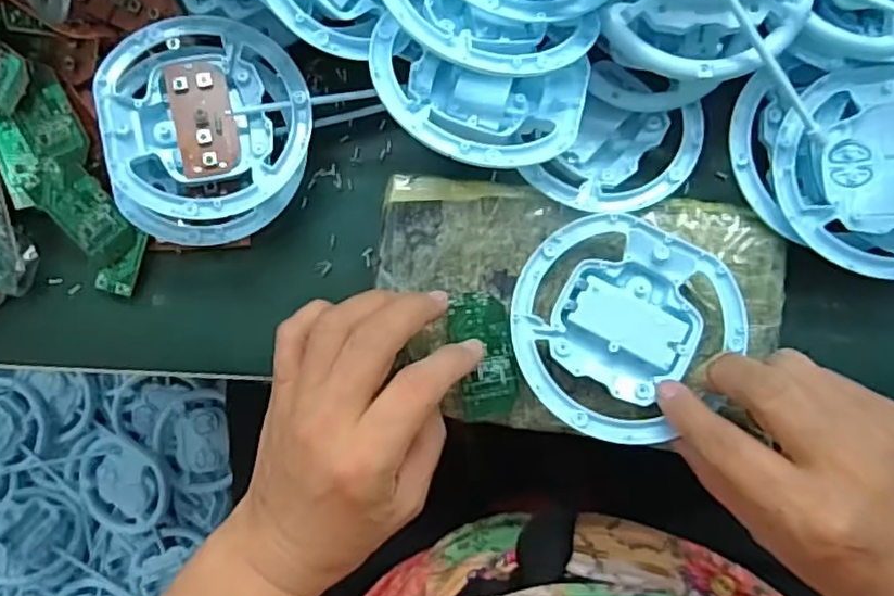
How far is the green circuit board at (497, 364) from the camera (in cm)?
34.6
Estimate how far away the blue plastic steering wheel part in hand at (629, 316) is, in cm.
33.5
